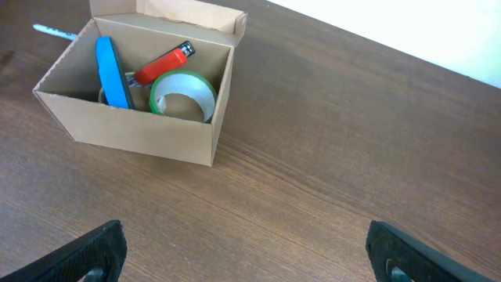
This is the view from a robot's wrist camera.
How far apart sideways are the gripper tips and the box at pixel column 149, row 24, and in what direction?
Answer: Left: 143 millimeters
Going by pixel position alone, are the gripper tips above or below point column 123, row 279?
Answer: Above
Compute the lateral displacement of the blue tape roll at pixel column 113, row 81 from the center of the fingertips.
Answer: Left: 167 millimeters
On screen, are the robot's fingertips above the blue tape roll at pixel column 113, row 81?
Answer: No
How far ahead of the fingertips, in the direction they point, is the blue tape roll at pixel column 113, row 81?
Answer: 239 millimeters
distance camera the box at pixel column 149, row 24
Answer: 358 millimeters
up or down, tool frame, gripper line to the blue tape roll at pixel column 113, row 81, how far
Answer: Up: 8 millimeters
